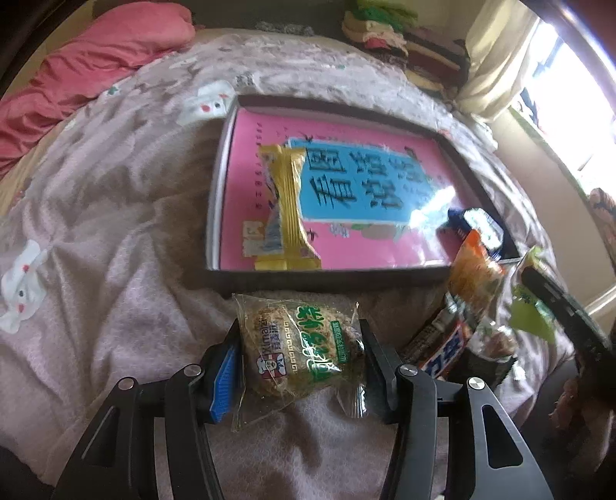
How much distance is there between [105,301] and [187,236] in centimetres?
7.0

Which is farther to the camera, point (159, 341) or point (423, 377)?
point (159, 341)

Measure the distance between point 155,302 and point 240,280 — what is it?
0.050 meters

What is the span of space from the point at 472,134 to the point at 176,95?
698 mm

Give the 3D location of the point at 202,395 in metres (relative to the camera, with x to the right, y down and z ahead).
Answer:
(-0.034, 0.044, 0.066)

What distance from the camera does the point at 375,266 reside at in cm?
16.9

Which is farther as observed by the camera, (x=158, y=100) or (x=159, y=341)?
(x=158, y=100)

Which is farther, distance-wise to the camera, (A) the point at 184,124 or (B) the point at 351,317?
(A) the point at 184,124

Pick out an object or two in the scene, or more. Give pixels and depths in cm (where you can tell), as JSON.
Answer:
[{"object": "orange-topped packet", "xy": [476, 276], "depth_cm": 12.4}, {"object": "green label", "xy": [300, 346], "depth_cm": 9.0}, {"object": "gold packet", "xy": [289, 207], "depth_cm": 14.3}, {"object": "blue packet", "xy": [477, 226]}, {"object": "chocolate bar wrapper", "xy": [447, 346], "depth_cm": 10.5}, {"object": "shallow dark box", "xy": [216, 192], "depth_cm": 14.5}]

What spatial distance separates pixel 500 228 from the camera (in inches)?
7.43

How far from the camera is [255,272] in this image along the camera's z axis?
0.117 metres

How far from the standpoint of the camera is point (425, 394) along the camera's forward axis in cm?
6.1

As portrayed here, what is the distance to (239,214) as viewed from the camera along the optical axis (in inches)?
6.56

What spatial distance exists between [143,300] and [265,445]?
0.328ft

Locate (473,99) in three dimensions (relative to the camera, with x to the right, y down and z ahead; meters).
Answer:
(1.153, -1.108, 0.996)

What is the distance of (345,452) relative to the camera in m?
0.105

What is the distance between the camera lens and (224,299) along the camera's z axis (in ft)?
0.425

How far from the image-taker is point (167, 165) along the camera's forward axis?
173 millimetres
